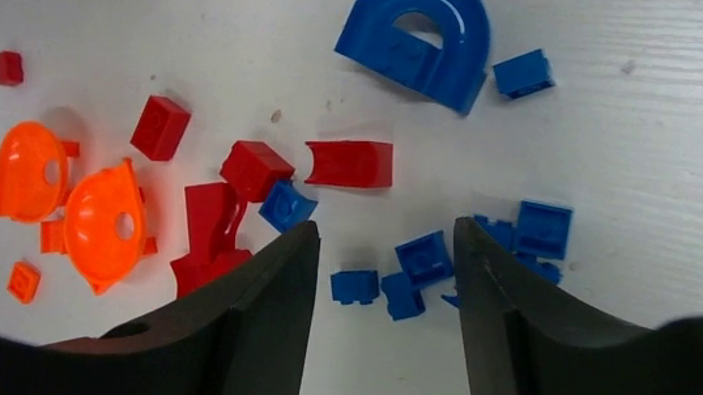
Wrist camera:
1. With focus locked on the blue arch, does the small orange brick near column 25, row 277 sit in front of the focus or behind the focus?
Behind the focus
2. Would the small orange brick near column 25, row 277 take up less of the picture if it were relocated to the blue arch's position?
No
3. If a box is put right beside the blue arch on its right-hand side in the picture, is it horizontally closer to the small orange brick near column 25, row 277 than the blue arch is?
No
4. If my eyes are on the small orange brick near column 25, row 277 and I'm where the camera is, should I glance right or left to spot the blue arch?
Right
